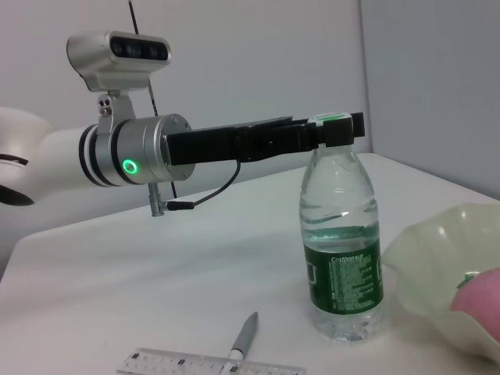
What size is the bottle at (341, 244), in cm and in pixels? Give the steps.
Physical size ~ 15.6 cm
Opposite edges: (332, 147), (351, 340)
Size in pixels = sqrt((351 - 332)**2 + (340 - 147)**2) = 194 px
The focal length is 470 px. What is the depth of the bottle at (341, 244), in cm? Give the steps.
Distance from the camera = focal length * physical size / size in pixels = 470 * 15.6 / 194 = 37.8 cm
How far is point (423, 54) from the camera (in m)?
0.663
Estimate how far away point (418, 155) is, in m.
0.727
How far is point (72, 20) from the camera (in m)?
0.677
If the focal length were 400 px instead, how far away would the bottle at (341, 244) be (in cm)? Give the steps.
Distance from the camera = focal length * physical size / size in pixels = 400 * 15.6 / 194 = 32.2 cm
